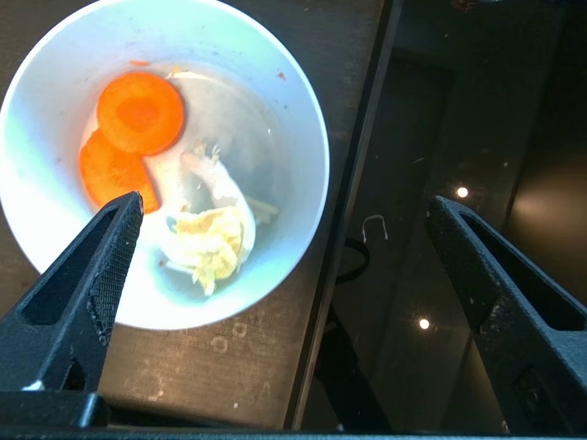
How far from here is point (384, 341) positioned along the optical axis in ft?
0.685

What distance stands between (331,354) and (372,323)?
2.7 centimetres

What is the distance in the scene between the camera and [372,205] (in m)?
0.200

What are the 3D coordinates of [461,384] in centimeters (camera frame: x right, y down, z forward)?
(8.7, 8.6, 21.3)

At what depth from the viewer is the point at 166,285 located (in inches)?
6.27

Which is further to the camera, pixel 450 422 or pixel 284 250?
pixel 450 422

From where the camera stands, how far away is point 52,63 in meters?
0.145

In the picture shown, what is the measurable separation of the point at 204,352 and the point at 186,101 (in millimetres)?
123

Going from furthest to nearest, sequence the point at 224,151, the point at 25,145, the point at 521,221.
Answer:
the point at 521,221, the point at 224,151, the point at 25,145

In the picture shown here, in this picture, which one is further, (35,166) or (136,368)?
(136,368)

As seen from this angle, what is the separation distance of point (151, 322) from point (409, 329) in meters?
0.132

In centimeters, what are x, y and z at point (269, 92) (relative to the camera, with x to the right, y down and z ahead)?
(-1.1, -5.3, 16.4)

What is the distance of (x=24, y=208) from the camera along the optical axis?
14.4cm

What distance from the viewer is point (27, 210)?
0.477 feet

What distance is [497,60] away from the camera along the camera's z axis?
0.199 m

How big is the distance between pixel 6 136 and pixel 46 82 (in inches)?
1.04

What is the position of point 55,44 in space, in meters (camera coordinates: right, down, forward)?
(-0.090, -0.066, 0.139)

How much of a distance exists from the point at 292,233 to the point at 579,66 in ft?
0.544

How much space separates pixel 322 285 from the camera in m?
0.193

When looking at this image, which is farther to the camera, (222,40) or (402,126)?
(402,126)

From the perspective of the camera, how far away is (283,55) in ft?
0.459

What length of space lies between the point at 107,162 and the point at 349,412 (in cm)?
17.6

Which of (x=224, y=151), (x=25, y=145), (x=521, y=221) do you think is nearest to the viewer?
(x=25, y=145)
